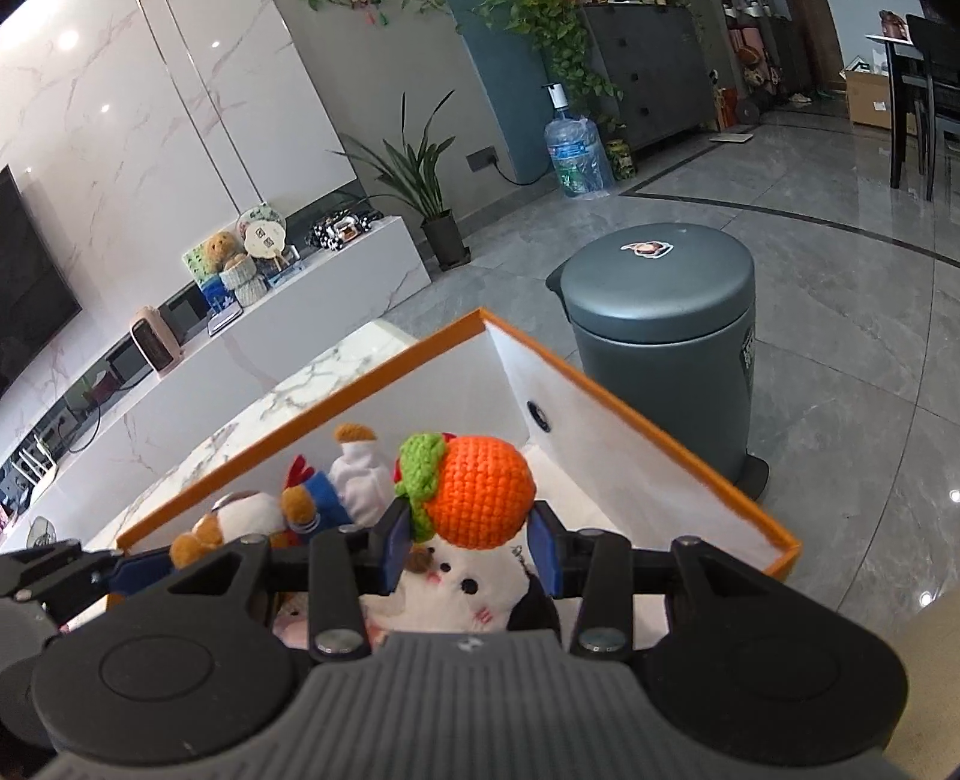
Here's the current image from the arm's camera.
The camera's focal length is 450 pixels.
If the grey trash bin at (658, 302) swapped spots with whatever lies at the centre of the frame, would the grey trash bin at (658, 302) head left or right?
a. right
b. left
b
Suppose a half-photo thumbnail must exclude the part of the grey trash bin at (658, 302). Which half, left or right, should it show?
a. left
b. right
a
